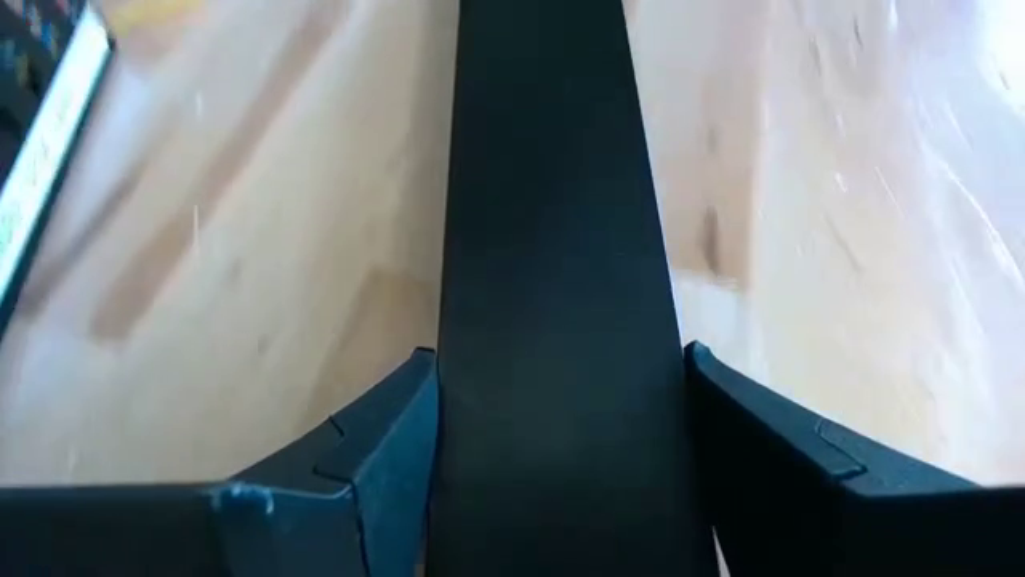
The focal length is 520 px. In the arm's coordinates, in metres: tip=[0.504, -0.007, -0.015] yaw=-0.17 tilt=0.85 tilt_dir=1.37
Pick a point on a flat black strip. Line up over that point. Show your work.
Flat black strip: at (545, 241)
Spot straight below the gripper: (564, 379)
Gap right in the picture ≈ -0.004 m
Gap up in the picture ≈ 0.024 m
Picture right, in the arm's axes = (cos(yaw), sin(yaw)) = (cos(-0.17), sin(-0.17)) = (0.986, -0.169)
Picture up, in the arm's axes = (-sin(yaw), cos(yaw)) = (0.169, 0.986)
Move = gap right * picture right + gap up * picture up = -0.004 * (0.986, -0.169) + 0.024 * (0.169, 0.986) = (0.000, 0.024) m
New position = tip + move = (0.504, -0.007) + (0.000, 0.024) = (0.504, 0.017) m
Distance to move = sqrt(0.000^2 + 0.024^2) = 0.024 m
Lined up to begin with (within 0.02 m)? 0.024 >= 0.02, so no
